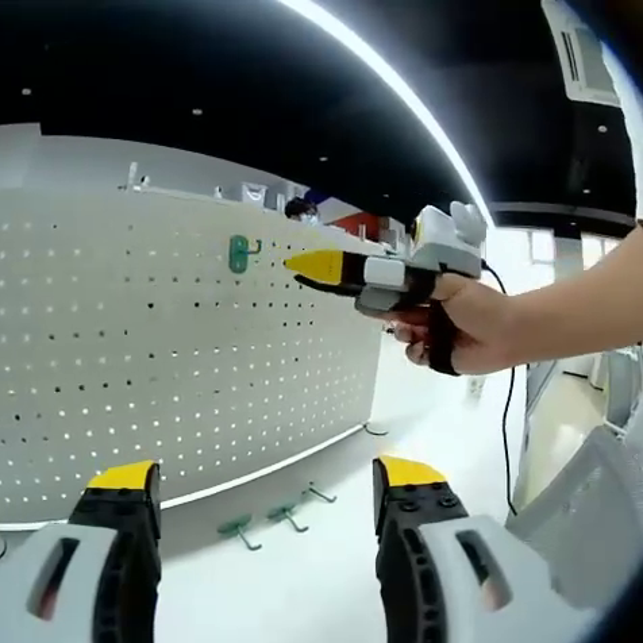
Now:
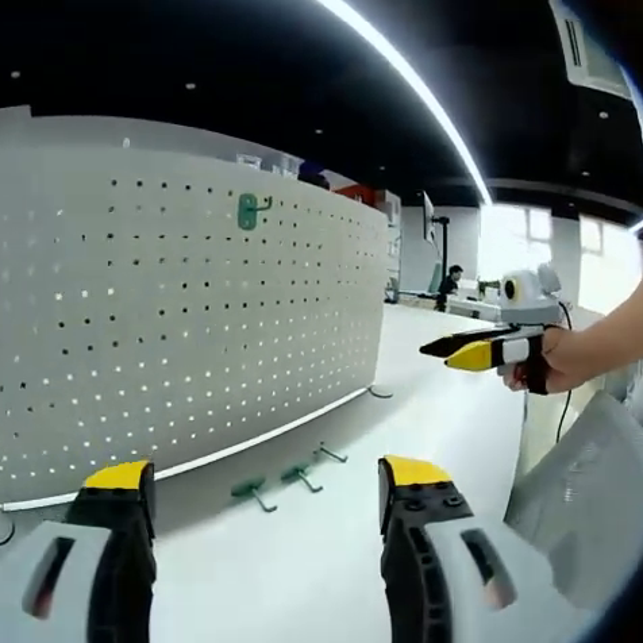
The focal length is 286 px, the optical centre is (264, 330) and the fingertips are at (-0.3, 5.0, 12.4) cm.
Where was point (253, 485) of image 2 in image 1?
[239, 523]
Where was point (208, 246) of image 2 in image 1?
[200, 290]
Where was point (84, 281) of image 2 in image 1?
[79, 322]
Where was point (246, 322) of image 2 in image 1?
[237, 364]
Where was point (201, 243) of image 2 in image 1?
[194, 287]
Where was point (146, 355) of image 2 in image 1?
[137, 396]
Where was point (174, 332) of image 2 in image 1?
[166, 374]
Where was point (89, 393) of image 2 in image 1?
[81, 429]
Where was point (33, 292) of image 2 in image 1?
[30, 330]
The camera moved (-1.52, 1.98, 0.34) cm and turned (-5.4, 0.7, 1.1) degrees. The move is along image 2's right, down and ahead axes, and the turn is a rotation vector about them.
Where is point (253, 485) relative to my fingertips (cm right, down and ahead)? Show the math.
Match in image 1: (239, 523)
Lens distortion: too large to triangulate
Depth ≈ 30.2 cm
Right of the camera ≈ -1.3 cm
Down from the camera ≈ 18.2 cm
Offset = (right, down, depth) − fingertips = (-1.3, 18.2, 30.2) − (-0.3, 5.0, 12.4) = (-1.0, 13.2, 17.8) cm
Between the fingers? no
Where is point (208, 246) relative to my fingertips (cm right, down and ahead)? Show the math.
Match in image 1: (200, 290)
Lens distortion: too large to triangulate
Depth ≈ 29.2 cm
Right of the camera ≈ -5.9 cm
Down from the camera ≈ -9.0 cm
Offset = (right, down, depth) − fingertips = (-5.9, -9.0, 29.2) − (-0.3, 5.0, 12.4) = (-5.6, -14.0, 16.8) cm
Between the fingers? no
